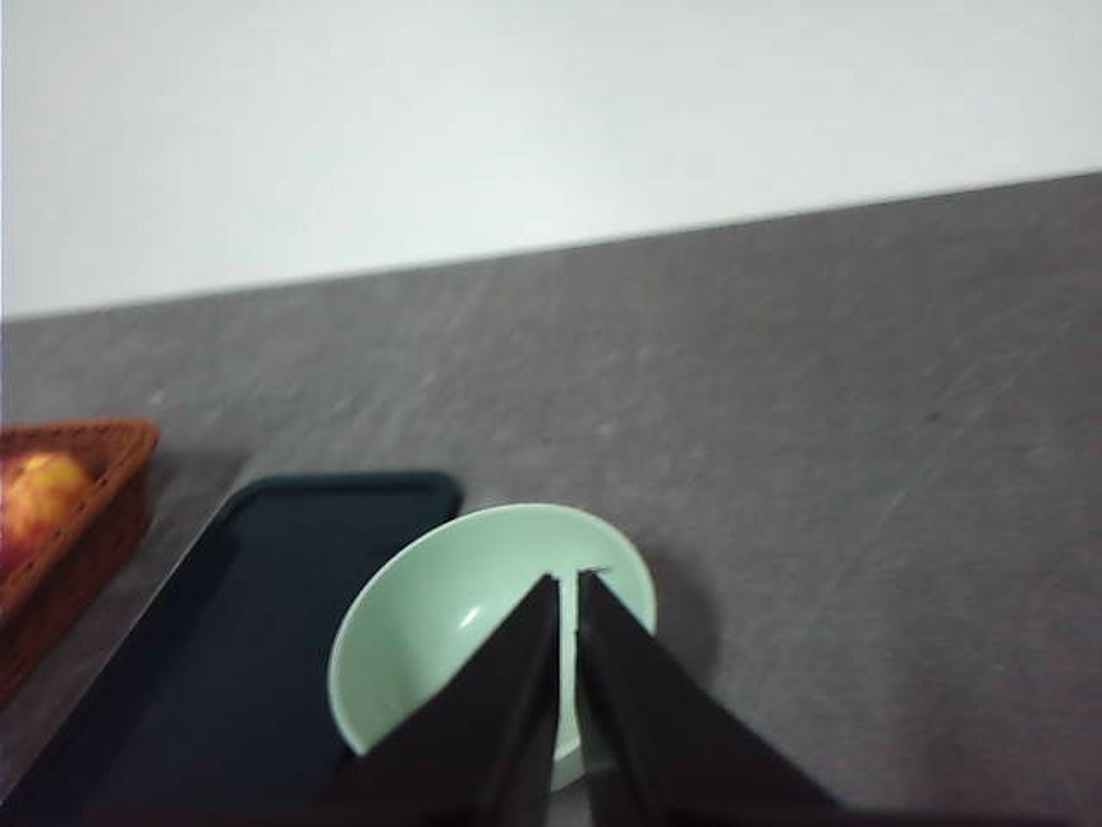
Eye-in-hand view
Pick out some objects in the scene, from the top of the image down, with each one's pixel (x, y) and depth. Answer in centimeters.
- red yellow fruit: [38, 491]; 45.5 cm
- brown basket: [40, 600]; 42.1 cm
- black tray: [217, 695]; 38.6 cm

